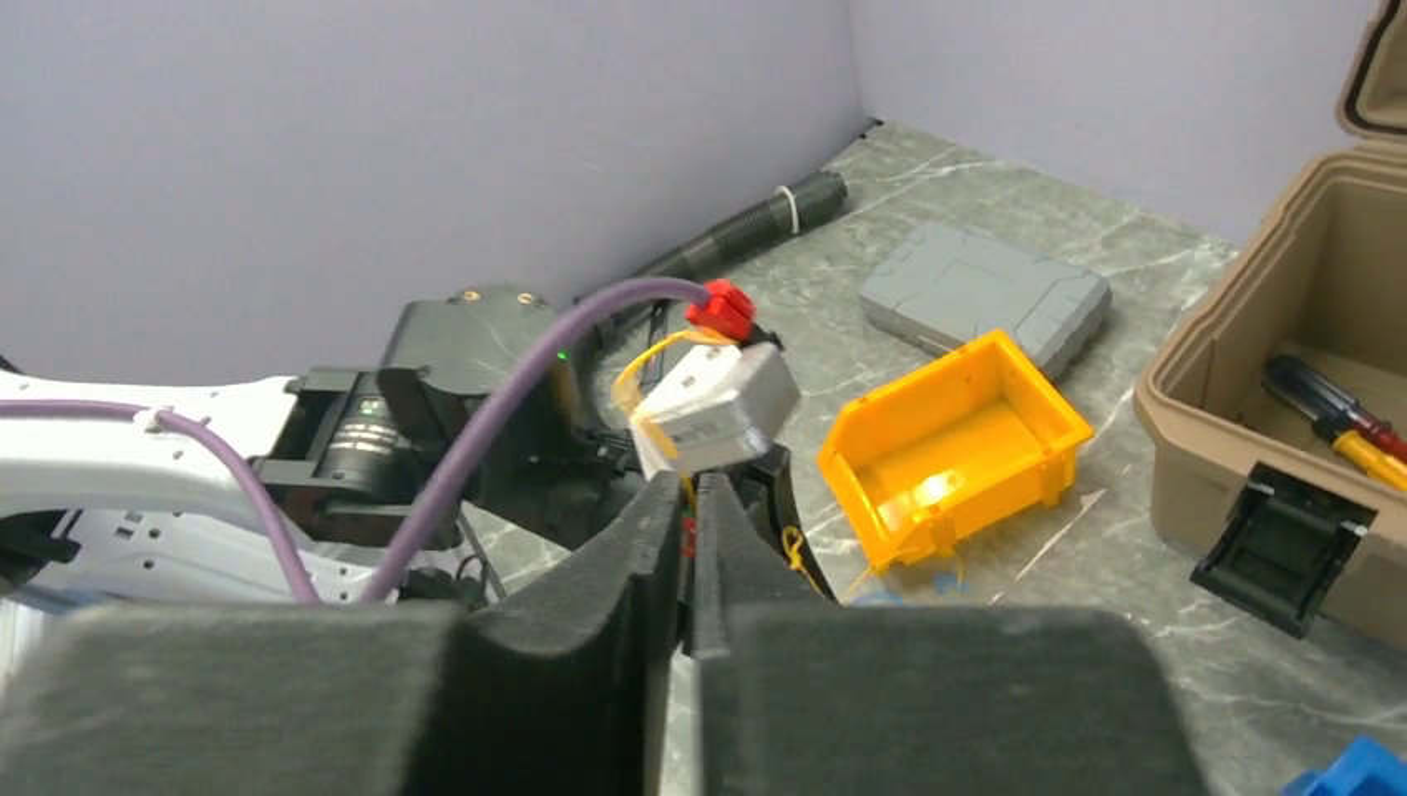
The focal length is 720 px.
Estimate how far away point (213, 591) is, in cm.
44.6
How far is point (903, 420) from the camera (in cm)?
60.1
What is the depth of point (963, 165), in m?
0.822
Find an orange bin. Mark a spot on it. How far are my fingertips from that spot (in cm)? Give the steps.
Where the fingertips would meet: at (688, 485), depth ≈ 14.9 cm
Orange bin: at (949, 448), depth ≈ 61.3 cm
Ahead = object depth − fingertip depth = 61.3 − 14.9 = 46.4 cm
Right of the fingertips ≈ 20.5 cm
Down from the fingertips ≈ 2.7 cm
Total distance = √(ahead² + right² + down²) = √(46.4² + 20.5² + 2.7²) = 50.8 cm
